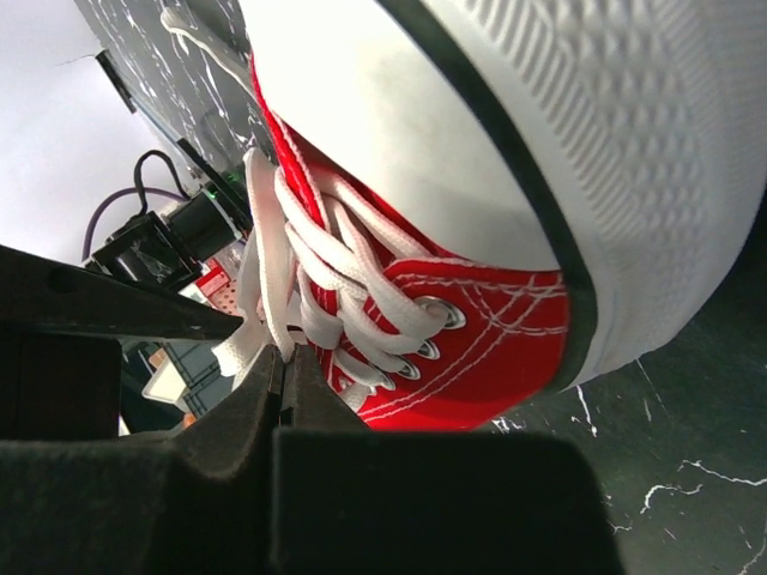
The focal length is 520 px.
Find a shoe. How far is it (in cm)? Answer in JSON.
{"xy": [509, 194], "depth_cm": 6.1}
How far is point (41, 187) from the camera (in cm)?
73.0
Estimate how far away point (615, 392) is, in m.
0.15
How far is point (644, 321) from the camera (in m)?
0.08
